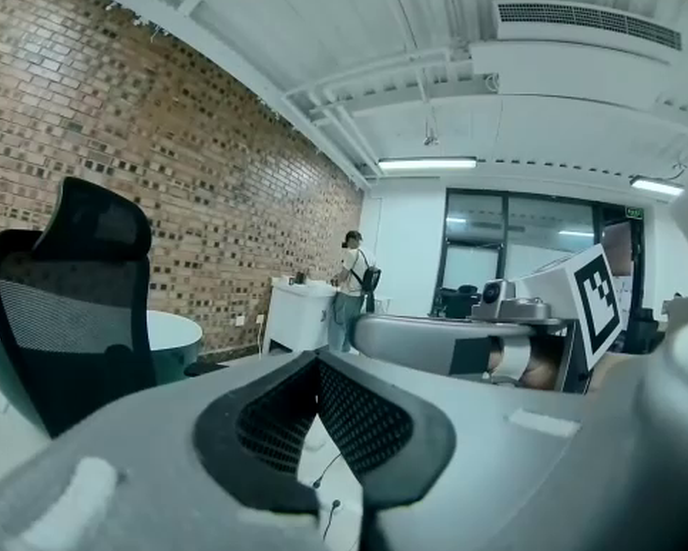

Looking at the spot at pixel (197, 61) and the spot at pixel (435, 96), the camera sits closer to the spot at pixel (197, 61).
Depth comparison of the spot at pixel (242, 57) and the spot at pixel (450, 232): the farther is the spot at pixel (450, 232).
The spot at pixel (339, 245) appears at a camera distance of 3.15 meters.
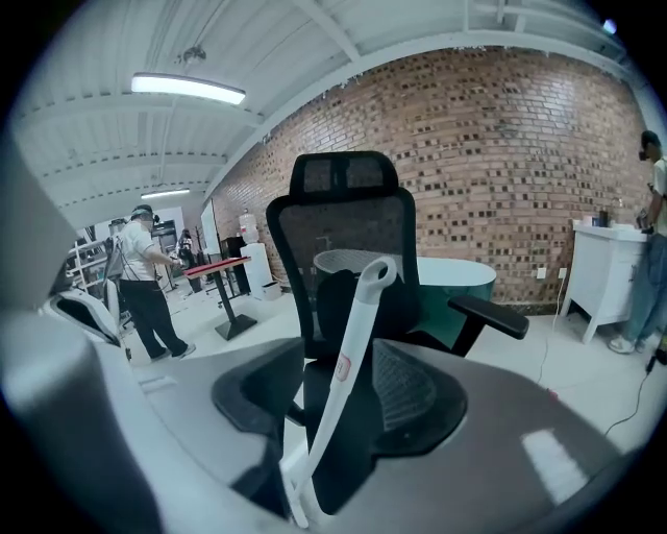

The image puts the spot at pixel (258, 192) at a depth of 2.12 meters.
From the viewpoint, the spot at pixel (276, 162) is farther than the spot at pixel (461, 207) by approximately 0.81 meters.
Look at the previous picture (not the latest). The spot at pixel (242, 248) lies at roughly 1.67 meters from the camera.
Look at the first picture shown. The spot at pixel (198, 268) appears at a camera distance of 1.35 meters.
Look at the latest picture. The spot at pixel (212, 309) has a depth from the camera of 1.99 meters.
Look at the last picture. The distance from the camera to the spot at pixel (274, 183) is 1.89 meters.
